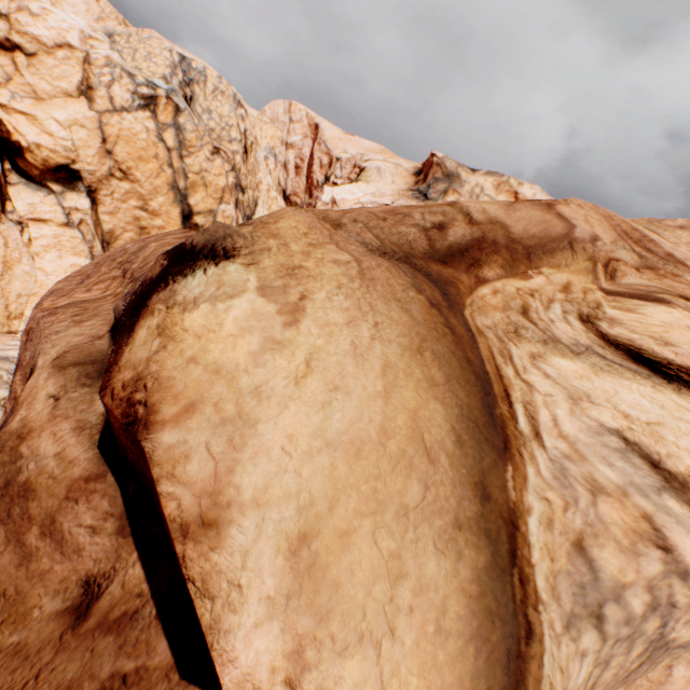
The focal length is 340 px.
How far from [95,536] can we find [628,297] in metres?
7.90

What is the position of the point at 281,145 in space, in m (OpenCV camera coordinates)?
(-8.23, -26.10, 45.03)

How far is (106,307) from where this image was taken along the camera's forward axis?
6.79 metres

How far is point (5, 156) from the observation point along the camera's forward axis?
20859 millimetres

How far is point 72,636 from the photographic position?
3273 millimetres

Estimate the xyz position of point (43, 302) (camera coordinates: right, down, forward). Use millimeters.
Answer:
(-6803, -961, 7789)

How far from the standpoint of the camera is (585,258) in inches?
228

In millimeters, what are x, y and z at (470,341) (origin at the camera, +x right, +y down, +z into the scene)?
(1264, -38, 3471)

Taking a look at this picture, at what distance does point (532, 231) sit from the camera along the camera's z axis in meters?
5.62

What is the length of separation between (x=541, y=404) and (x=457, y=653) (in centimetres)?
220

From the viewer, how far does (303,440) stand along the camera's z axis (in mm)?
2057

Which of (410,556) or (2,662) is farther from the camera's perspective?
(2,662)

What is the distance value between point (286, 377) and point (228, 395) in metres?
0.38

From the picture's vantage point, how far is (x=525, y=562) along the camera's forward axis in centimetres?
207

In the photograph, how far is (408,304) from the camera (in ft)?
11.1

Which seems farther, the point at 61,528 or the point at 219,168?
the point at 219,168

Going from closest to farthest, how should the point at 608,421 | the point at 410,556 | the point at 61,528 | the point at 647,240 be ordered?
1. the point at 410,556
2. the point at 608,421
3. the point at 61,528
4. the point at 647,240

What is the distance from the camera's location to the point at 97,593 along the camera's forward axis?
3.58 m

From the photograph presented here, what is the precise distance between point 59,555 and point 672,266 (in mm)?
10383

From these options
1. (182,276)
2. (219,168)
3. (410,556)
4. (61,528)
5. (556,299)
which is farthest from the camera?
(219,168)

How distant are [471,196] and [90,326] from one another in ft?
116

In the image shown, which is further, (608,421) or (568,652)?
(608,421)

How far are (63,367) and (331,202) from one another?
32053mm
